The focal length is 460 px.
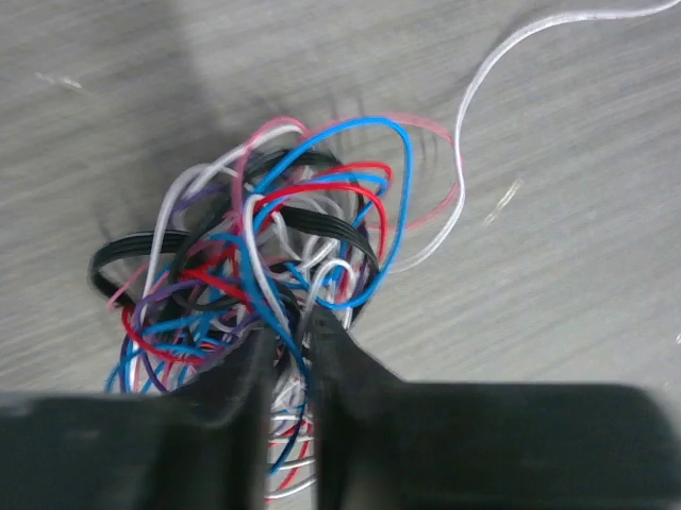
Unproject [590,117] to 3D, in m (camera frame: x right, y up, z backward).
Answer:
(0.107, 0.059, -0.204)

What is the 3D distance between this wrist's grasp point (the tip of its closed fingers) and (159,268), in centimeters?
5.3

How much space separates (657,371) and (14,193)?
0.432 metres

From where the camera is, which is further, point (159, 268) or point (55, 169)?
point (159, 268)

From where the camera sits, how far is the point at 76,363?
170 mm

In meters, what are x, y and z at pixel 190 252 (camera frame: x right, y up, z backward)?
(-0.047, 0.001, -0.142)

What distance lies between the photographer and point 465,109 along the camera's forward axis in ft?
0.585

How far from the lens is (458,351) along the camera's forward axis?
0.851ft

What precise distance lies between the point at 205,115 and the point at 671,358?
39.2 cm

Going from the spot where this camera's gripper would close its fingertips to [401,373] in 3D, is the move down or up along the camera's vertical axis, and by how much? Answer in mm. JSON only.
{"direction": "down", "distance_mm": 45}

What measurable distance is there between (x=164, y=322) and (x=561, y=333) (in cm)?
24.1

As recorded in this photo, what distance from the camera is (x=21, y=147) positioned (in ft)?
0.414

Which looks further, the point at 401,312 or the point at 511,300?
the point at 511,300

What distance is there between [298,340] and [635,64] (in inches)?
7.20

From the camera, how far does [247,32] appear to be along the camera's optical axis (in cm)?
13.4

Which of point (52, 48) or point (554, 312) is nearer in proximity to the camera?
point (52, 48)

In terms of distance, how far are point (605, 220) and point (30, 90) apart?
0.844 ft

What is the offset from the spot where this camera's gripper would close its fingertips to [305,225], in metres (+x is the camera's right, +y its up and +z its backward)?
(0.003, 0.028, 0.000)

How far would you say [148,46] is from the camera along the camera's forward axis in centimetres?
12.6

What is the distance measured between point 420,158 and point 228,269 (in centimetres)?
8.8

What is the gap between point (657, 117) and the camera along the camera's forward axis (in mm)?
220

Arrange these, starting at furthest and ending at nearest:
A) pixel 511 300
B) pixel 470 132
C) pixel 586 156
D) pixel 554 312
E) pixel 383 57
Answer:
pixel 554 312, pixel 511 300, pixel 586 156, pixel 470 132, pixel 383 57

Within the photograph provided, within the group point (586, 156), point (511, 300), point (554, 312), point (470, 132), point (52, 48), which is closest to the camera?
point (52, 48)

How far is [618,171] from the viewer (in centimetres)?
23.0

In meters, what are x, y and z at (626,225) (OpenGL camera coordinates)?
(0.152, 0.016, -0.256)

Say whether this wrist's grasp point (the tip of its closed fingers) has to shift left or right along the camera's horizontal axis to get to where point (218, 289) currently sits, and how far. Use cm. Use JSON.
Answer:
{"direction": "left", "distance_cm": 2.4}

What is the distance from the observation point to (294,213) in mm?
148
